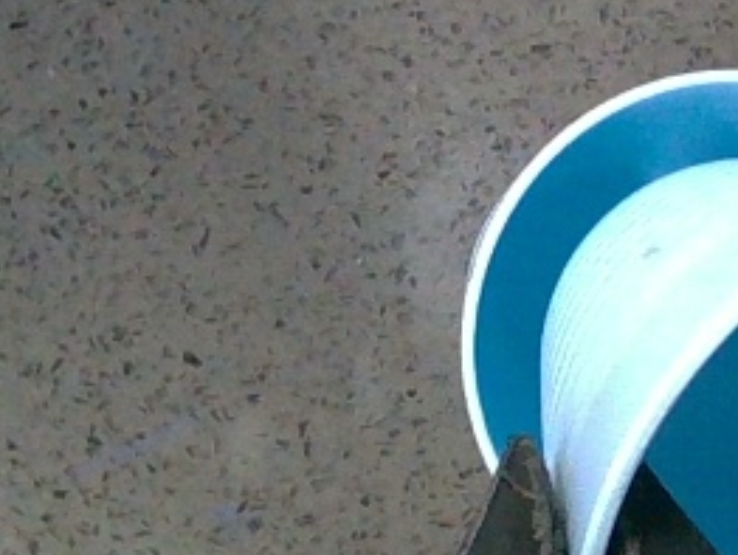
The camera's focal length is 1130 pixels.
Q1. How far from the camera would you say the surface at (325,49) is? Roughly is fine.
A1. 9 in

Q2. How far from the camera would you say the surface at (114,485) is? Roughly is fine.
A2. 9 in

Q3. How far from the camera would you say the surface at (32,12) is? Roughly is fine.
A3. 9 in

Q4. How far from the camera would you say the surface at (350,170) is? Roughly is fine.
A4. 9 in

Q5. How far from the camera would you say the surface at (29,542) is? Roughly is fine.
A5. 9 in

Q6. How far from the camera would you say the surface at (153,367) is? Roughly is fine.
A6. 9 in

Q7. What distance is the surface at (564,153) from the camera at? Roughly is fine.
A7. 6 in

